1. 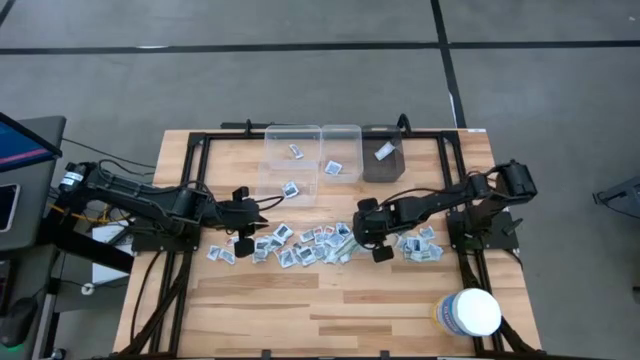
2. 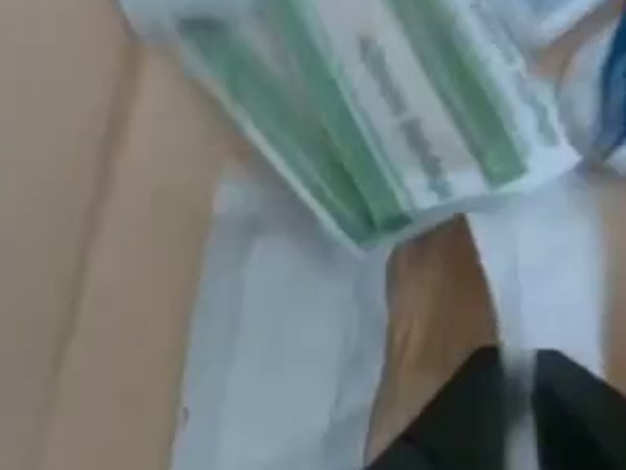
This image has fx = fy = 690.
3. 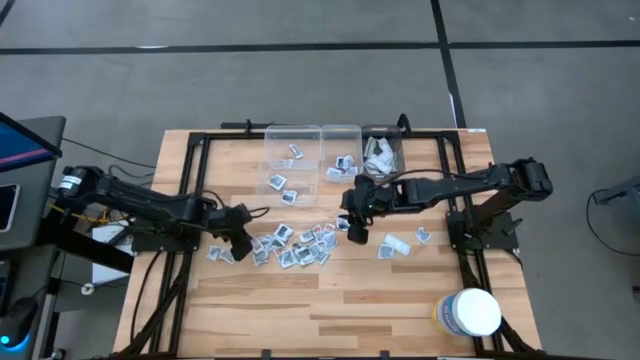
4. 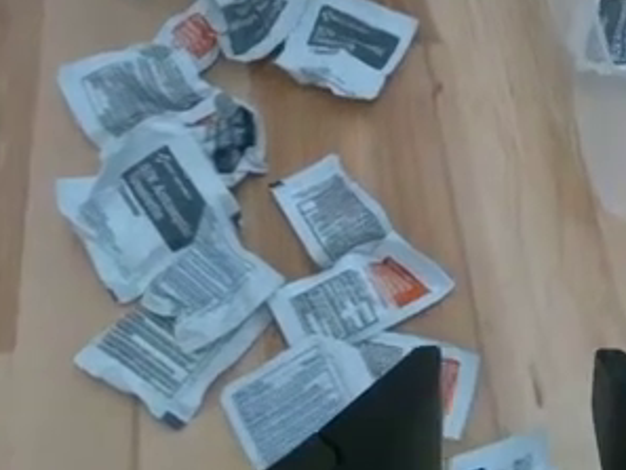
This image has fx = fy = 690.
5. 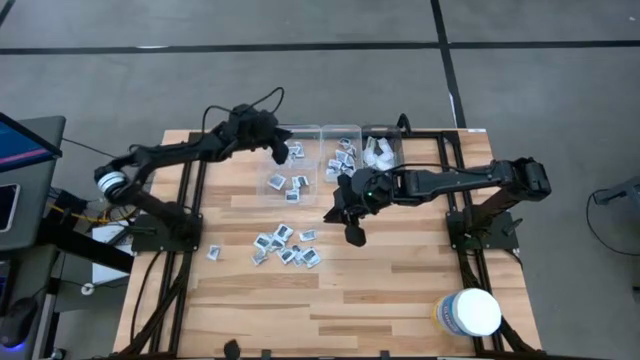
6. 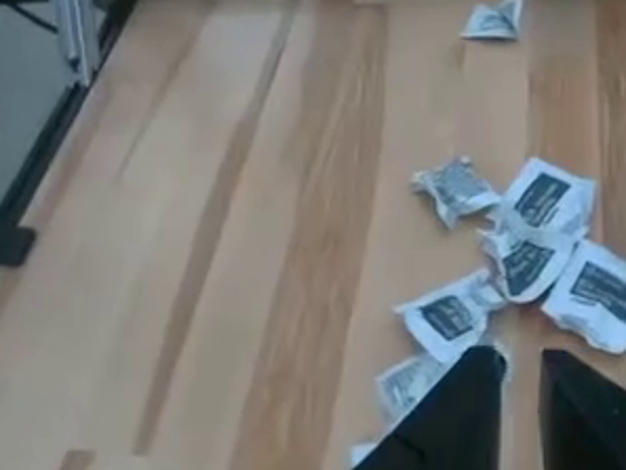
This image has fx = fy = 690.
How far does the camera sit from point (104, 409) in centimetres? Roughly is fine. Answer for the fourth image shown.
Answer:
25 centimetres
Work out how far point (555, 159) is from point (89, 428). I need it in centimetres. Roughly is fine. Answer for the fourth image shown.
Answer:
20 centimetres
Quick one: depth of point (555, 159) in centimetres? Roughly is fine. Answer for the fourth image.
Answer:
27 centimetres
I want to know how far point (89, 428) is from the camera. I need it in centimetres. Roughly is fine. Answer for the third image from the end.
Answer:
25 centimetres
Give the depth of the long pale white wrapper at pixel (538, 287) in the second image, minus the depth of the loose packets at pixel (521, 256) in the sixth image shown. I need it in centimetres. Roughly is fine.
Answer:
-23 centimetres
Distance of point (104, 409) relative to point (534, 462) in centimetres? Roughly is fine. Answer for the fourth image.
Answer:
15 centimetres
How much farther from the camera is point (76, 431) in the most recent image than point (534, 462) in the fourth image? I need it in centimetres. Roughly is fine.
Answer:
16 centimetres
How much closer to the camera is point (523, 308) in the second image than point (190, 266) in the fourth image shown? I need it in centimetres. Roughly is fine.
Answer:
14 centimetres
